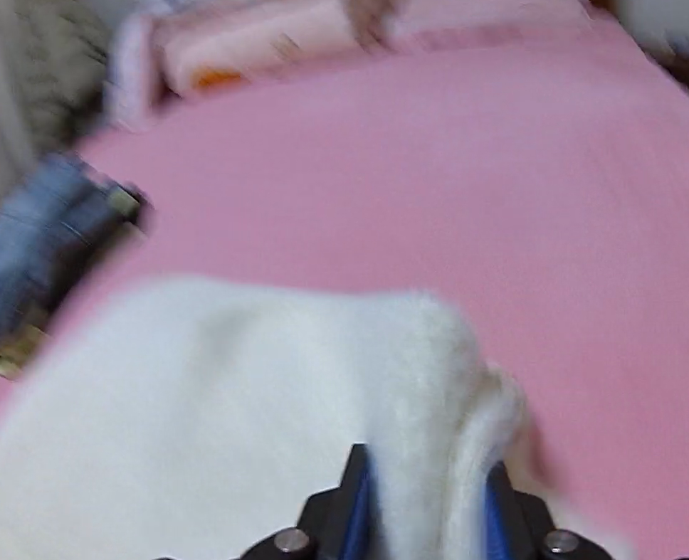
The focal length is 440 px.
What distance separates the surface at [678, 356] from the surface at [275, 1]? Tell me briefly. roughly 115.9 centimeters
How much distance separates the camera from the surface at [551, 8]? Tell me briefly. Roughly 92.0 centimeters from the viewpoint.
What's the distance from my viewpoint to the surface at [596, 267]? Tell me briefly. Depth: 24.9 centimeters.
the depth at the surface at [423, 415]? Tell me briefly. The surface at [423, 415] sits about 11.1 centimeters away.
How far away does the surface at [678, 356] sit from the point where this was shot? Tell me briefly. 17.9 centimeters.
